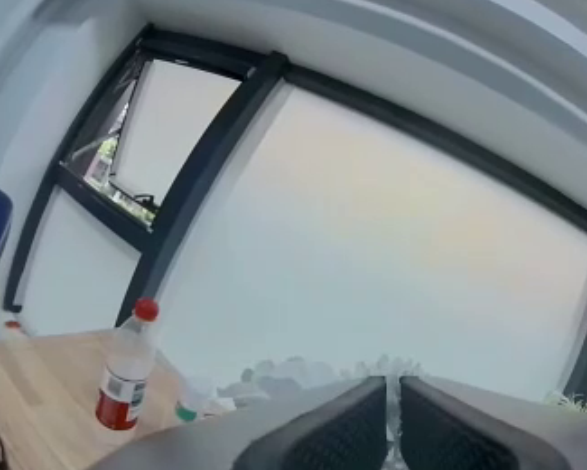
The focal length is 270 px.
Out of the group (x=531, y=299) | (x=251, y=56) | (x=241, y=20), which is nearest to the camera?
(x=531, y=299)

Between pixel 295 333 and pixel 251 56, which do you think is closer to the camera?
pixel 295 333

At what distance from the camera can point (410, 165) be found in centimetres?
90.6

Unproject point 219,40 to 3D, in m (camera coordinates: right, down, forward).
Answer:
(-0.366, -0.827, 1.095)

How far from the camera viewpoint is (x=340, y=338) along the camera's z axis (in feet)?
2.86

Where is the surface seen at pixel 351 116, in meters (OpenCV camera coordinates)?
(0.201, -0.455, 0.989)

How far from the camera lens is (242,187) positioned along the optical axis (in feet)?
3.41

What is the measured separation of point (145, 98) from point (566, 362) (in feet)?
7.20

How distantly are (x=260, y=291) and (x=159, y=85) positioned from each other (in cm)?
110.9

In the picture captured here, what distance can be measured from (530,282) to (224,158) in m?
1.24

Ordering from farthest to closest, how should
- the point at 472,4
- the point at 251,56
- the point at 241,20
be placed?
1. the point at 251,56
2. the point at 241,20
3. the point at 472,4

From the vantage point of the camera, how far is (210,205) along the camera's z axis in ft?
3.47

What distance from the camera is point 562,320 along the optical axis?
671 millimetres

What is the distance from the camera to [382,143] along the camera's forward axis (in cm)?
94.4

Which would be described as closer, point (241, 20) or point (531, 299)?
point (531, 299)

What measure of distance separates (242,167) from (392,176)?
1.824 ft

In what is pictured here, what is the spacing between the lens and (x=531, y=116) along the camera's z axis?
1.756ft

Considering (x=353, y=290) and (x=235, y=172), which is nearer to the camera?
(x=353, y=290)

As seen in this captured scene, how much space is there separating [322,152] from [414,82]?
40.5 cm

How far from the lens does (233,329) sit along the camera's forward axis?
3.161ft

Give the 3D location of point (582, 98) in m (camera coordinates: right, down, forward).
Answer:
(0.865, -0.467, 0.495)

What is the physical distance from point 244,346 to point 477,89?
1.10 m

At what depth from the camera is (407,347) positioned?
814 millimetres
